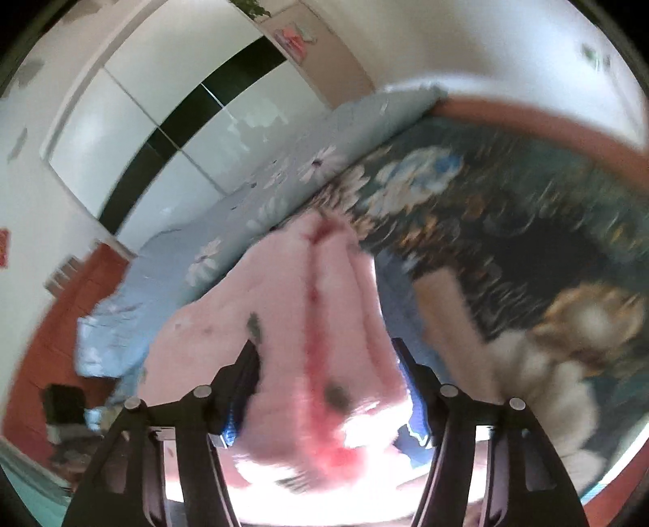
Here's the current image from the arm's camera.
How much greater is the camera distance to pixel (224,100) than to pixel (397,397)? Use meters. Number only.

1.28

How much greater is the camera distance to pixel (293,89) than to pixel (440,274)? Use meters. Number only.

1.15

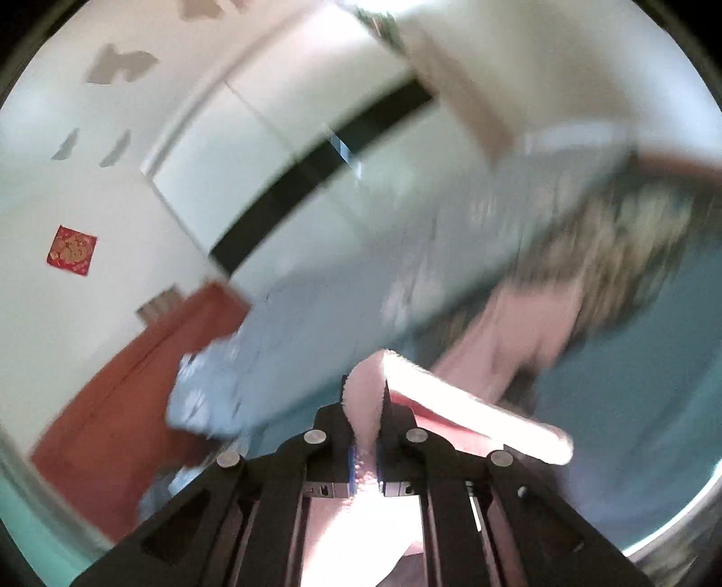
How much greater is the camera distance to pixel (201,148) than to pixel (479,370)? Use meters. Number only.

1.25

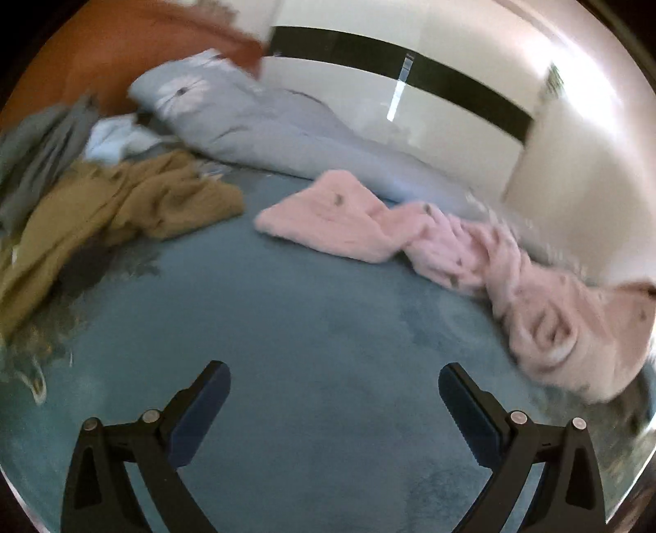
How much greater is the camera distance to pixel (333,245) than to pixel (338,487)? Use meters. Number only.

0.19

